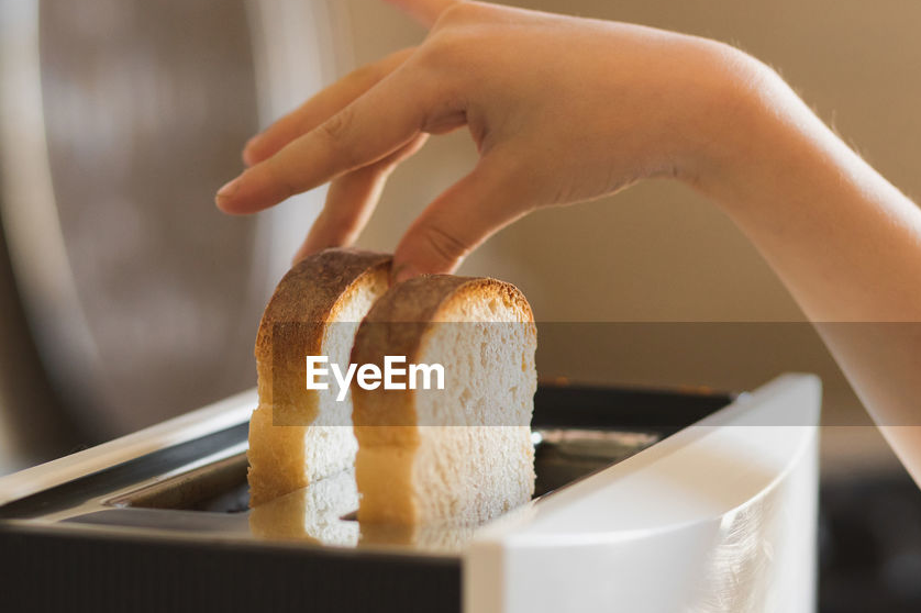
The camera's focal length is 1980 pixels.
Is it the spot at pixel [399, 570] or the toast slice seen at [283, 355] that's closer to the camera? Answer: The spot at pixel [399, 570] sits closer.
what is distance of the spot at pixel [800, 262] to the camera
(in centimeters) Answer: It's 66cm away.
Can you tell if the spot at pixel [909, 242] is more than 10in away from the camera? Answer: Yes.
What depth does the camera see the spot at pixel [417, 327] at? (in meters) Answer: It's 0.57m away.
